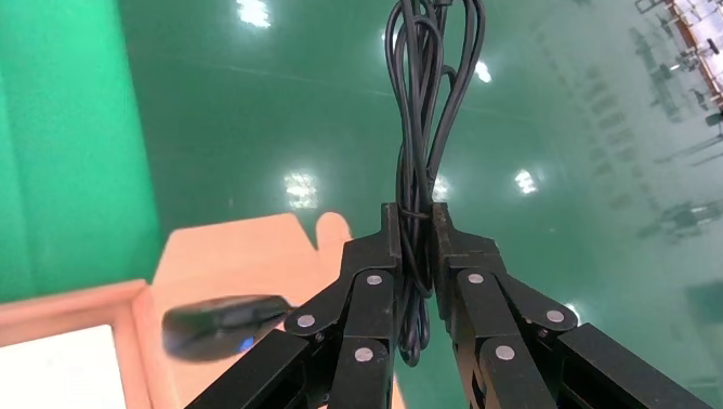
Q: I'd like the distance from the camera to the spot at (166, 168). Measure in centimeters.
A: roughly 53.8 cm
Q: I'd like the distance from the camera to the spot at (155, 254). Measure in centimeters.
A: roughly 49.2 cm
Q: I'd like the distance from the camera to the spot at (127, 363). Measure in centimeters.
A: roughly 44.0 cm
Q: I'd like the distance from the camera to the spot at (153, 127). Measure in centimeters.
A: roughly 54.7 cm
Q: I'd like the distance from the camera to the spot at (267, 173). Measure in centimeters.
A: roughly 61.2 cm
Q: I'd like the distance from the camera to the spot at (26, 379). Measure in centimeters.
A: roughly 39.1 cm
